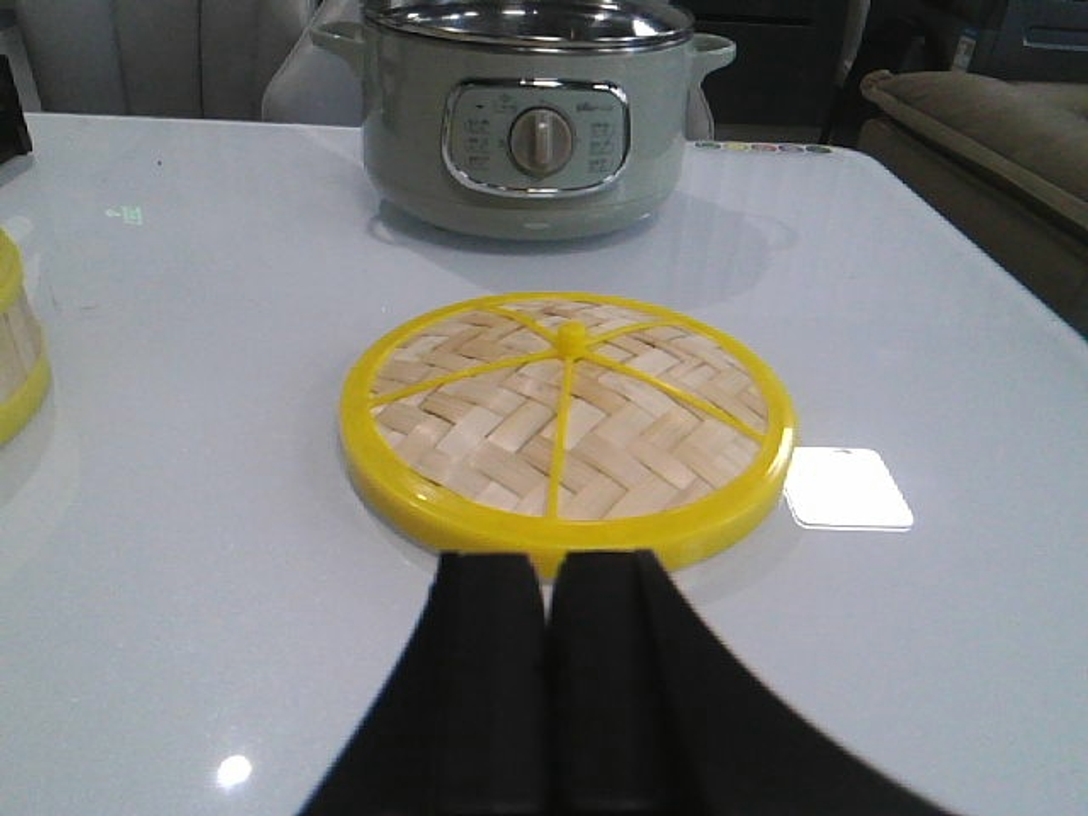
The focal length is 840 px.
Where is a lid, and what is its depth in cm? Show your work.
Position in the image: (546, 425)
Endpoints: (344, 441), (795, 426)
Size in pixels = sqrt((795 - 344)^2 + (441 - 426)^2) = 451 px
Real size ≈ 20.7 cm
Distance from the camera = focal length * real size / size in pixels = 840 * 20.7 / 451 = 38.6 cm
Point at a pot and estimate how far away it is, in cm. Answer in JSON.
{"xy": [522, 118], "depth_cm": 52.1}
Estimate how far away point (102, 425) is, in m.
0.399
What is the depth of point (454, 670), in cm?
8.7
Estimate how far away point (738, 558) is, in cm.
34.6
